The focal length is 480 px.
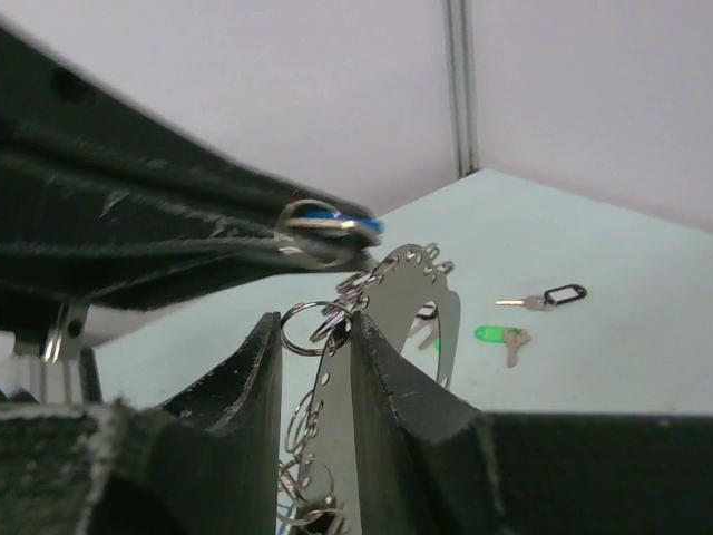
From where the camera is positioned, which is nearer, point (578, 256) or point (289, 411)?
point (289, 411)

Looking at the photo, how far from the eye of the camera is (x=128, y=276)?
0.126 metres

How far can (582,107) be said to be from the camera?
677mm

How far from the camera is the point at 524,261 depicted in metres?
0.616

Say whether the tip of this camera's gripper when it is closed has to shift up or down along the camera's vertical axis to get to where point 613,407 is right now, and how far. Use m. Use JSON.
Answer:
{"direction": "down", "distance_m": 0.100}

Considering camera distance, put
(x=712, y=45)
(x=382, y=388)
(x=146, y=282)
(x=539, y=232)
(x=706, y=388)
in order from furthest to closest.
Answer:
(x=539, y=232), (x=712, y=45), (x=706, y=388), (x=146, y=282), (x=382, y=388)

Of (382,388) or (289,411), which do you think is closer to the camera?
(382,388)

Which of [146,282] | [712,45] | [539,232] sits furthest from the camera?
[539,232]

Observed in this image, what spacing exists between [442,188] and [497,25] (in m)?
0.258

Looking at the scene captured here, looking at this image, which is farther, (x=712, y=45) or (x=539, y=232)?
(x=539, y=232)

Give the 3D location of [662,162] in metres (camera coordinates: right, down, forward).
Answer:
(0.377, -0.130, 0.619)

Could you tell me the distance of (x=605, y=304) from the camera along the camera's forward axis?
525 mm

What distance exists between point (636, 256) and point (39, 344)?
24.29 inches

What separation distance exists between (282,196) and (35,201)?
0.053 meters

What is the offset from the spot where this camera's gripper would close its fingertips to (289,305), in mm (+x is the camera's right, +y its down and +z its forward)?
(-78, 33, 480)

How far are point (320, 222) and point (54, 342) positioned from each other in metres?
0.087

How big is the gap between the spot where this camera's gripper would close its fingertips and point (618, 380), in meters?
0.388

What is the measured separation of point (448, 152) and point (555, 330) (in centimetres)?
48.4

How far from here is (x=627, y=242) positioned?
0.610 m

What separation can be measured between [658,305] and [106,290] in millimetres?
537

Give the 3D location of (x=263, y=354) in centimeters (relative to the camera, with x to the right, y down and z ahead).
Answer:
(-2.1, 1.9, 10.4)

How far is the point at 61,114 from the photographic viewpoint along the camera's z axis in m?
0.091

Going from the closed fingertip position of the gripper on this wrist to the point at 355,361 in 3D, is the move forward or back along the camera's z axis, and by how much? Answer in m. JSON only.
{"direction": "back", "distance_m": 0.019}

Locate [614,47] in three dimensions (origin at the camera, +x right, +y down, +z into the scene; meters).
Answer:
(0.314, -0.269, 0.607)

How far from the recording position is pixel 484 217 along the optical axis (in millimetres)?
729

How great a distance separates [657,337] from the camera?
0.475 meters

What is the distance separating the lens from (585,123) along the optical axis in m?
0.684
